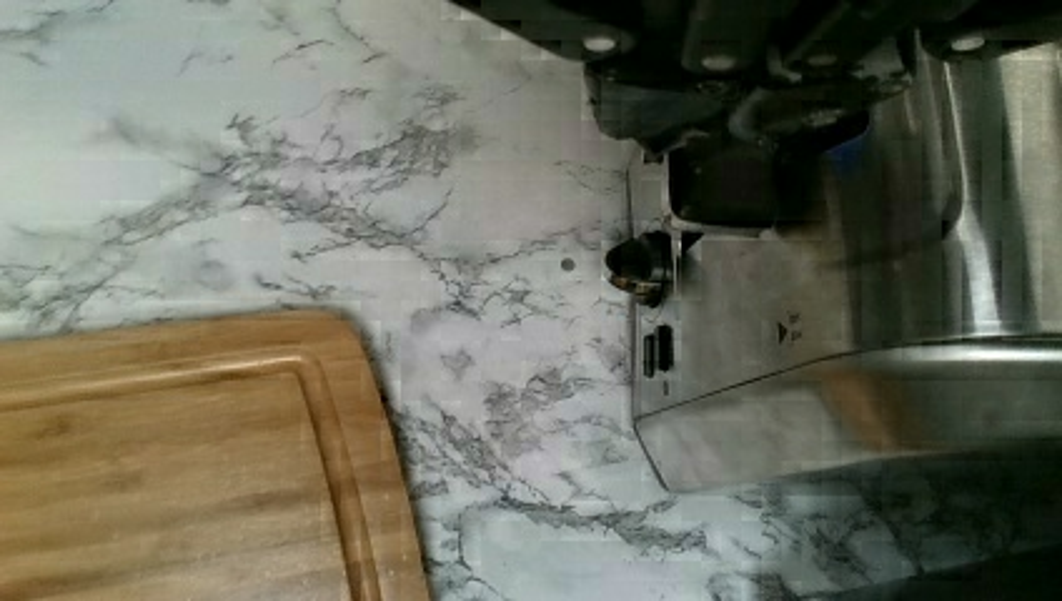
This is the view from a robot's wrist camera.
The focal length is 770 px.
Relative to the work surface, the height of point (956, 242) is 174 millimetres.
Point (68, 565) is 21 millimetres above the work surface.
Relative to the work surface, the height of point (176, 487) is 20 millimetres.
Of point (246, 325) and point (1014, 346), point (1014, 346) is higher.
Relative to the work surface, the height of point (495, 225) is 0 millimetres.
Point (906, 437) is 160 millimetres above the work surface.
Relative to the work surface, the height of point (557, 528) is 0 millimetres.
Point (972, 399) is 172 millimetres above the work surface.
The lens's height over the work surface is 315 millimetres.
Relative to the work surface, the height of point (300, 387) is 20 millimetres.
